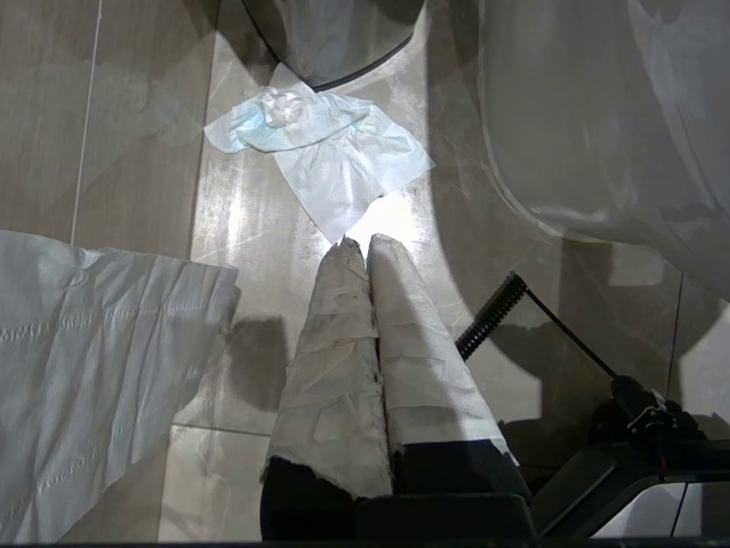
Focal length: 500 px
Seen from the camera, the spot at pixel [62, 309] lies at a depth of 0.139 metres.
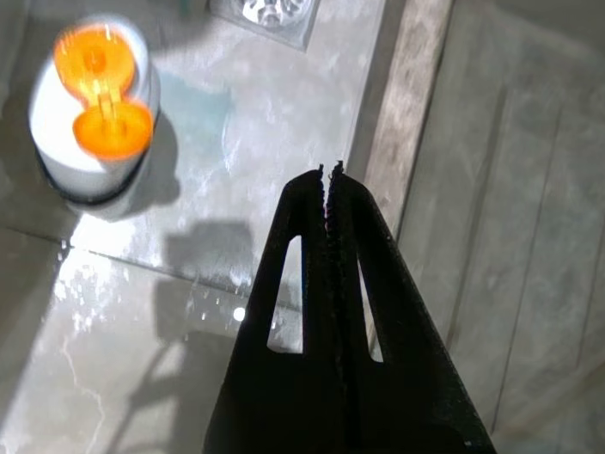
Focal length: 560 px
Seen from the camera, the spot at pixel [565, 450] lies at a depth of 0.582 metres.
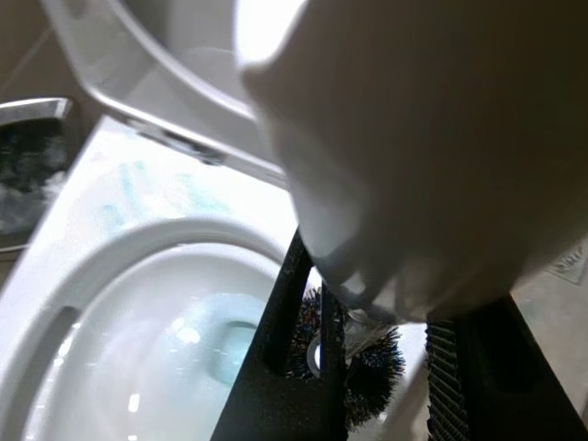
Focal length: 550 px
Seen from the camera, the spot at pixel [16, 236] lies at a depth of 0.723 metres.
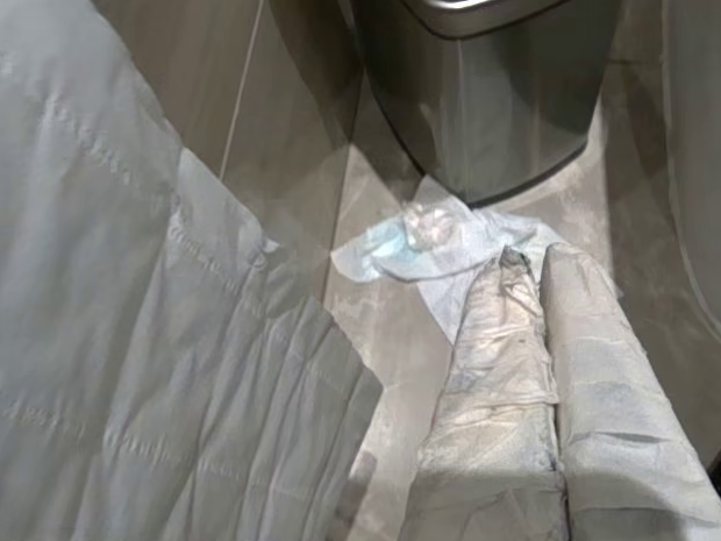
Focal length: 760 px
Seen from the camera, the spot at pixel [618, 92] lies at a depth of 0.822 metres.
